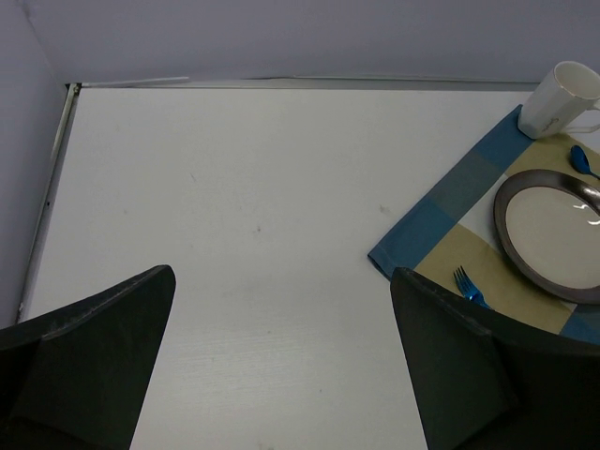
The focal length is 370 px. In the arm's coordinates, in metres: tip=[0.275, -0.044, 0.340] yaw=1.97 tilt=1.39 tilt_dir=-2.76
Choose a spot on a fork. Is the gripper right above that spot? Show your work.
Fork: at (470, 290)
Where the gripper would land: (265, 379)
Error right in the image ≈ 0.279 m
Error up in the image ≈ 0.118 m
Image right, in the arm's axes = (cos(yaw), sin(yaw)) = (cos(1.97), sin(1.97)) = (-0.389, 0.921)
Image up, in the arm's axes = (-sin(yaw), cos(yaw)) = (-0.921, -0.389)
Move = error right · image right + error up · image up = 0.279 · (-0.389, 0.921) + 0.118 · (-0.921, -0.389) = (-0.217, 0.211) m
New position = tip + move = (0.275, -0.044) + (-0.217, 0.211) = (0.058, 0.167) m
Length of the move = √((-0.217)² + 0.211²) = 0.303 m
Lined up (within 0.02 m)? 0.303 ≥ 0.02, so no
